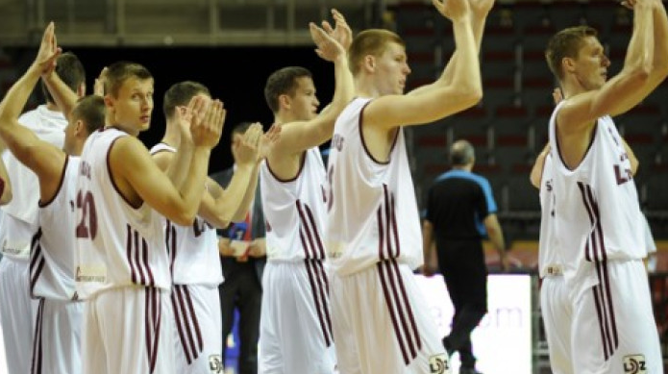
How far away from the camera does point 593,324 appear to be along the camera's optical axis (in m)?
12.3

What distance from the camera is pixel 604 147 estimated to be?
12520 millimetres

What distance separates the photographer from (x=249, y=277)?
819 inches

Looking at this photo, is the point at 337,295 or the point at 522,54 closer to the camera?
the point at 337,295

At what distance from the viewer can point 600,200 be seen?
12404mm

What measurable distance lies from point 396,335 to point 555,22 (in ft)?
90.3

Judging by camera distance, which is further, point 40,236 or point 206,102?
point 40,236

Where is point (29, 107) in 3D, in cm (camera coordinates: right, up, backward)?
(-461, 121, -3663)

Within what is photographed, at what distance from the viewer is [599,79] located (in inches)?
512

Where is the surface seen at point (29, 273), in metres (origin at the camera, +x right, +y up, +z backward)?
(-1.79, -0.51, -14.26)

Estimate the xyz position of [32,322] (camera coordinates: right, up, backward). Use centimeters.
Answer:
(-183, -82, -1473)

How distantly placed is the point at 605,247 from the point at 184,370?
2.54m

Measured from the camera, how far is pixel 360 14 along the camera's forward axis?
124ft

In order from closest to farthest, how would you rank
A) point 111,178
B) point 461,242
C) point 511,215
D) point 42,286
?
point 111,178
point 42,286
point 461,242
point 511,215

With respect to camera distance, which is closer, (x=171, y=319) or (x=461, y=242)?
(x=171, y=319)

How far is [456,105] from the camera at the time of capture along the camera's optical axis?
35.1ft

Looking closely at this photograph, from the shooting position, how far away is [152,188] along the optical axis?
414 inches

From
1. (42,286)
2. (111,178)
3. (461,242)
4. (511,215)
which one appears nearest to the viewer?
(111,178)

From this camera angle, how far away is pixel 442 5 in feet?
35.4

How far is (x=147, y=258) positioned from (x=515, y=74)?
1090 inches

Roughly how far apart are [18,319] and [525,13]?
25.0 m

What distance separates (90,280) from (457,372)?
13177 mm

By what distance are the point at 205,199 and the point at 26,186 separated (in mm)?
3363
